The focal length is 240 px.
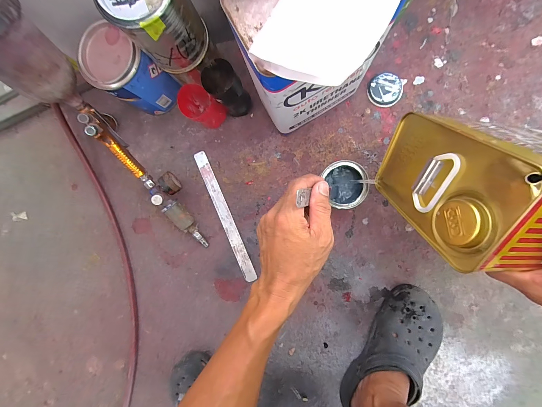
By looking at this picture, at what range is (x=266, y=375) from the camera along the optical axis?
0.512 meters

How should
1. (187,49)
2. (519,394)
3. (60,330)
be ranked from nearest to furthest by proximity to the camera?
(187,49)
(519,394)
(60,330)

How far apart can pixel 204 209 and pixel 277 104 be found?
0.279 m

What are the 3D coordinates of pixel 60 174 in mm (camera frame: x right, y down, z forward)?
(-471, -66, 546)

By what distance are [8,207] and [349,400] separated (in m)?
0.835

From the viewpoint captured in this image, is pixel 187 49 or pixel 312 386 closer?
pixel 187 49

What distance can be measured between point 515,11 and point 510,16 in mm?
13

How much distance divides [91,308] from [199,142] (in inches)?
17.93

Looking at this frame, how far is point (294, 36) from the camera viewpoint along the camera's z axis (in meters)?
0.225

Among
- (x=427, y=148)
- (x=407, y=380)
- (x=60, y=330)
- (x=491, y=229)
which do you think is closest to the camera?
(x=491, y=229)

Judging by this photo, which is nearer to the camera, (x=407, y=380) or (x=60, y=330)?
(x=407, y=380)

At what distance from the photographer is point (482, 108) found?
17.51 inches

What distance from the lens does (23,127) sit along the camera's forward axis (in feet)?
1.825

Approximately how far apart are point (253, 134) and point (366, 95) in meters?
0.231

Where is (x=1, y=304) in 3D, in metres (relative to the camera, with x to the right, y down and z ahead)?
(-0.659, 0.247, 0.598)

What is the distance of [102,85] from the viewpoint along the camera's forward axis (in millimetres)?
396

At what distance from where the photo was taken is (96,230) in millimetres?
545

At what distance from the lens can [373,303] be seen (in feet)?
1.553

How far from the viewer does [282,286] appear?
10.22 inches

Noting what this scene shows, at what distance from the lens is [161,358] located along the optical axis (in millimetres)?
541

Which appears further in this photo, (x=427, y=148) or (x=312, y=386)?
(x=312, y=386)

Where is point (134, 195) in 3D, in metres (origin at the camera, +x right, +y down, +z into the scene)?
(-0.295, -0.018, 0.525)

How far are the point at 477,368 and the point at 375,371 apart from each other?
220 mm
